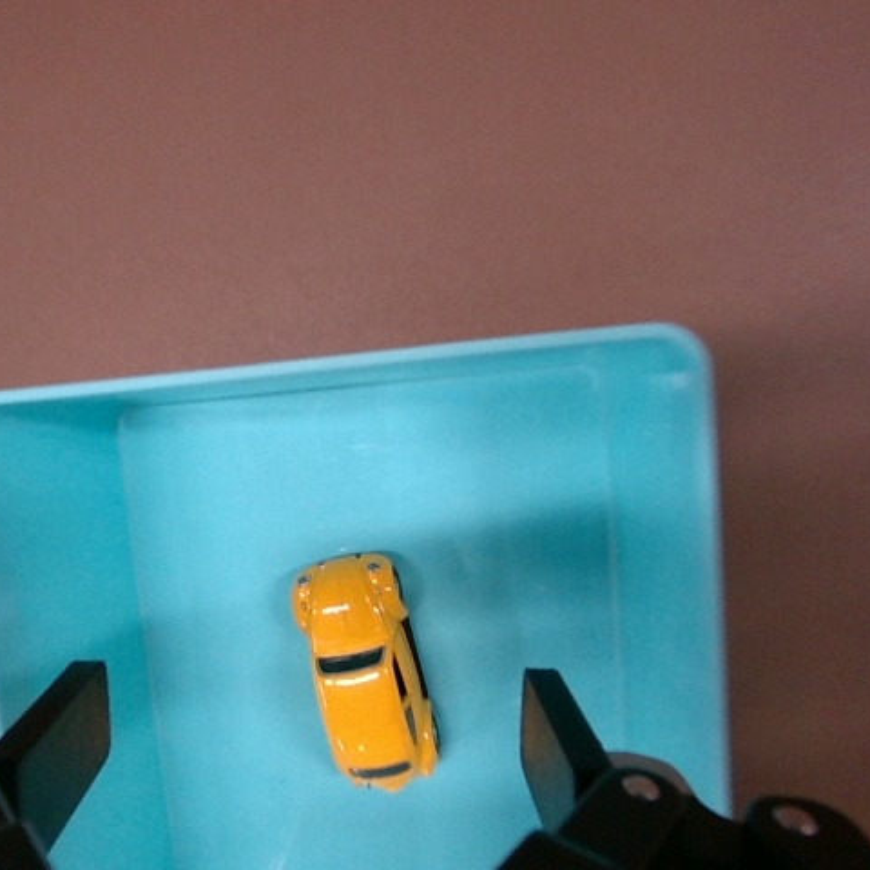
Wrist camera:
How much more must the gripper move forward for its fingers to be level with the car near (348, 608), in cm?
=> Approximately 13.0 centimetres
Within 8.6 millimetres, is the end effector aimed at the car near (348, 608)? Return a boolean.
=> False
